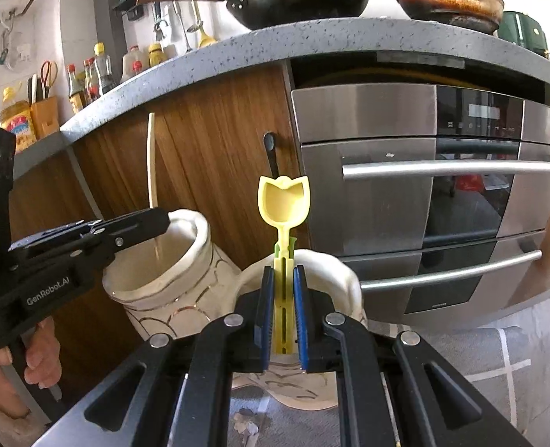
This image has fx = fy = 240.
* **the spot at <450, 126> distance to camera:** 9.8 in.
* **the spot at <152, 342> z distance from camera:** 2.6 in.
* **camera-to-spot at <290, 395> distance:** 4.8 in.
